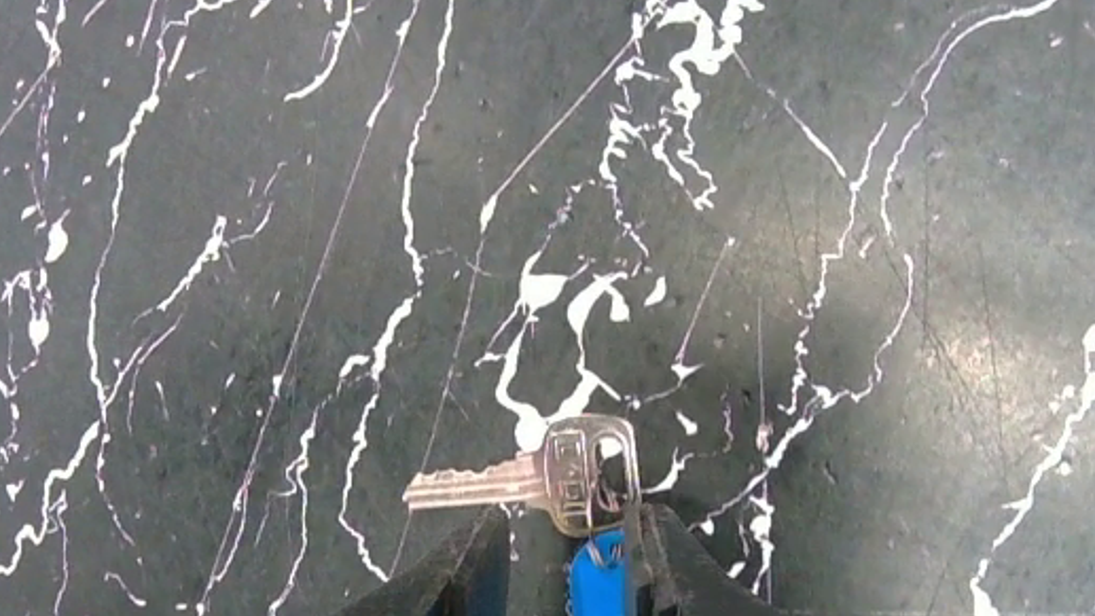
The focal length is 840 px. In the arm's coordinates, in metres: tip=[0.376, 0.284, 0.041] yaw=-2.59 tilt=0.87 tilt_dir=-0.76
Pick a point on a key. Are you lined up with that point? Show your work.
Key: pixel (570, 477)
Where the gripper would land if lowered vertically: (598, 502)
Gap right in the image ≈ -0.005 m
Gap up in the image ≈ 0.005 m
Image right, in the arm's axes = (cos(yaw), sin(yaw)) = (cos(-2.59), sin(-2.59)) = (-0.852, -0.524)
Image up, in the arm's axes = (-sin(yaw), cos(yaw)) = (0.524, -0.852)
Move = gap right × image right + gap up × image up = -0.005 × (-0.852, -0.524) + 0.005 × (0.524, -0.852) = (0.007, -0.002) m
New position = tip + move = (0.376, 0.284) + (0.007, -0.002) = (0.383, 0.282) m
Distance to move = √(0.007² + (-0.002)²) = 0.007 m
Lined up (within 0.02 m)? 0.007 < 0.02, so yes
